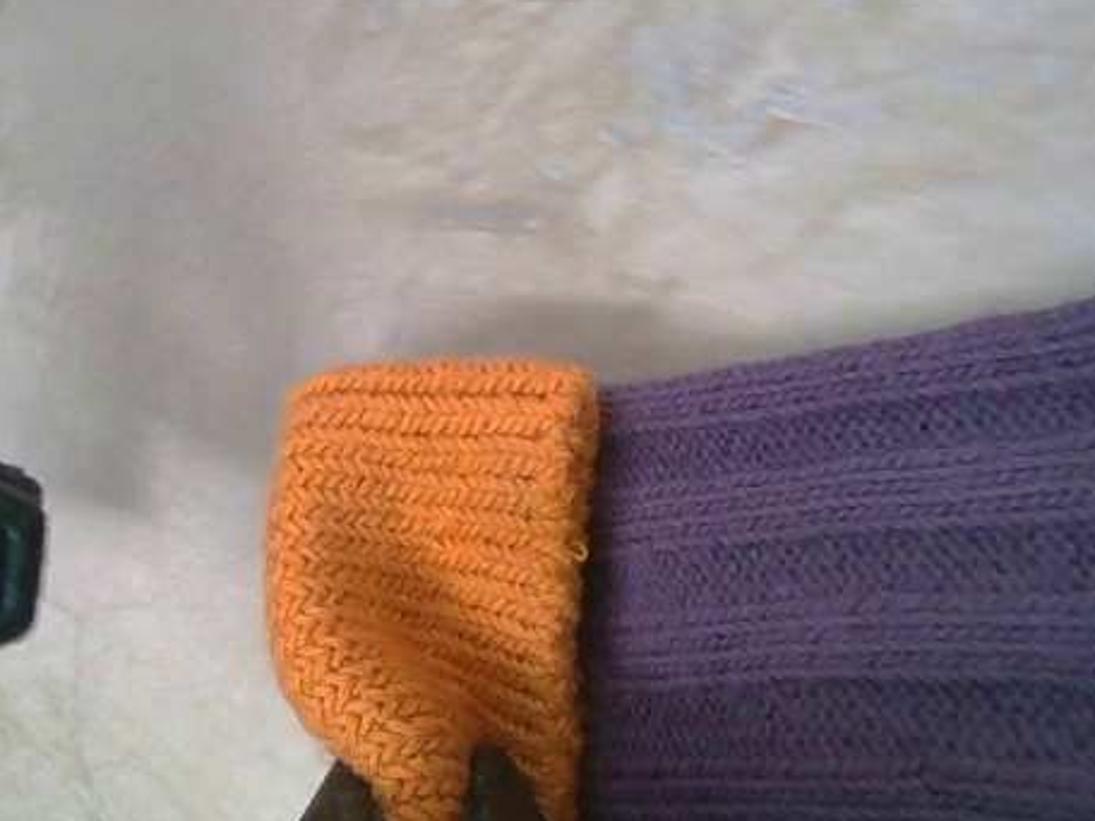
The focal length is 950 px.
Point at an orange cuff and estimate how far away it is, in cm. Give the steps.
Position in the image: (433, 481)
Edges: (295, 705), (578, 717)
Apparent size = √((578 − 295)² + (717 − 705)²) = 283 px
Physical size ≈ 2.7 cm
Distance = focal length × physical size / apparent size = 950 × 2.7 / 283 = 9.1 cm
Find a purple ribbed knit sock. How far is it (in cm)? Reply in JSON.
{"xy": [887, 637], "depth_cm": 7.6}
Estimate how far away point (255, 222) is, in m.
0.154
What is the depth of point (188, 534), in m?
0.156
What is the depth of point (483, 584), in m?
0.090
